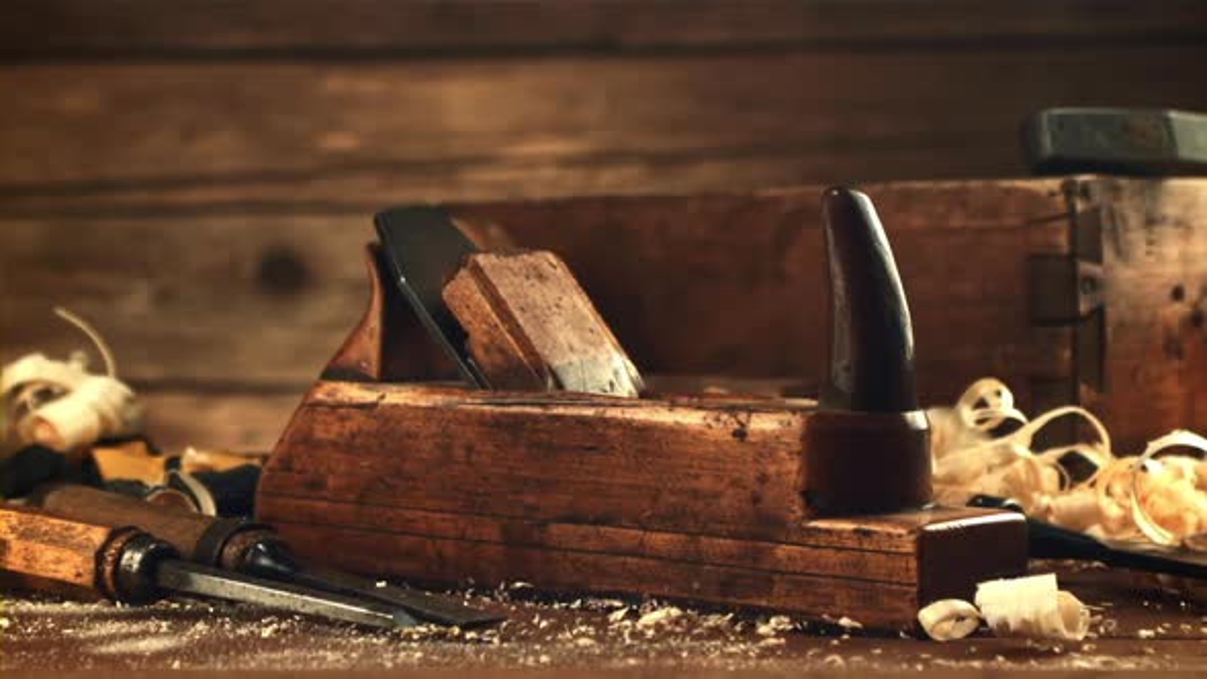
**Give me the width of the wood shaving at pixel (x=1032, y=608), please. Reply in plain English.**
To fit around the wood shaving at pixel (x=1032, y=608), the fingers should spread 18 millimeters.

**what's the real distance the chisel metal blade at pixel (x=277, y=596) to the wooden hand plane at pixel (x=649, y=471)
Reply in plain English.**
Measured in 3D, the distance from the chisel metal blade at pixel (x=277, y=596) to the wooden hand plane at pixel (x=649, y=471) is 119 millimeters.

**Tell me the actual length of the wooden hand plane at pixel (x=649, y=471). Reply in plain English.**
At its longest, the wooden hand plane at pixel (x=649, y=471) measures roughly 232 millimeters.

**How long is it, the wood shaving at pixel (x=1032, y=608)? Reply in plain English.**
The object referred to as the wood shaving at pixel (x=1032, y=608) is roughly 34 millimeters long.

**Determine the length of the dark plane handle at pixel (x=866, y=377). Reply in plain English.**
The longest side of the dark plane handle at pixel (x=866, y=377) is approximately 93 millimeters.

